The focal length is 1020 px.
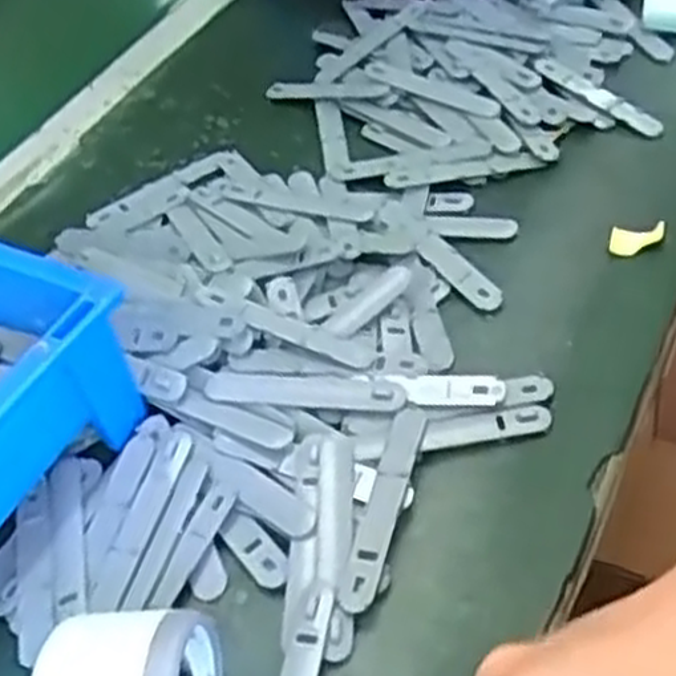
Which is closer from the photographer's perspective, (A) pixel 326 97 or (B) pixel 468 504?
(B) pixel 468 504

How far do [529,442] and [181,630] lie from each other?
0.555ft

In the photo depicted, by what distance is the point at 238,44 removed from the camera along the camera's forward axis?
725mm

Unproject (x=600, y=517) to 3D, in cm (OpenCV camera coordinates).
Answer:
(11.1, 7.5, 43.2)

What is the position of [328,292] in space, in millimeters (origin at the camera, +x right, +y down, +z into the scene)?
(-5, -24, 528)

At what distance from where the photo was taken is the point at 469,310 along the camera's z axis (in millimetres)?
512

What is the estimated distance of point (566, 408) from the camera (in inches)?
18.30

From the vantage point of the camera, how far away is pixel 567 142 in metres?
0.580

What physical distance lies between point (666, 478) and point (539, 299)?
1.721 feet

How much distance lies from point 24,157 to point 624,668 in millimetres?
516

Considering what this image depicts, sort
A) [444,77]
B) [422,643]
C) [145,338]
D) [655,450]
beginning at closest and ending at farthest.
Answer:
[422,643] < [145,338] < [444,77] < [655,450]

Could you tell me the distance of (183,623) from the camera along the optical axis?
0.391 meters

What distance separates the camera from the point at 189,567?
44.3cm

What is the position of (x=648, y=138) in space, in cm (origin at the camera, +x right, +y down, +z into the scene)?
(18.1, -11.6, 57.5)

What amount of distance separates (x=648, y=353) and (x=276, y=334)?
180mm

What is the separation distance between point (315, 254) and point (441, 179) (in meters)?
0.098

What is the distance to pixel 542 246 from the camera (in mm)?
537

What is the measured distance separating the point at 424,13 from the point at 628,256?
0.241m

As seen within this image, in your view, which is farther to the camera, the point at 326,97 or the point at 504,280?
the point at 326,97

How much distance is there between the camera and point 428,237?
54.1cm

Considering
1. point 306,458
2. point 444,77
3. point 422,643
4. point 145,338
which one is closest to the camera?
point 422,643

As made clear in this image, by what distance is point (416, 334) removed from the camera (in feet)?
1.656

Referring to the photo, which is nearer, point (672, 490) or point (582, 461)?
point (582, 461)
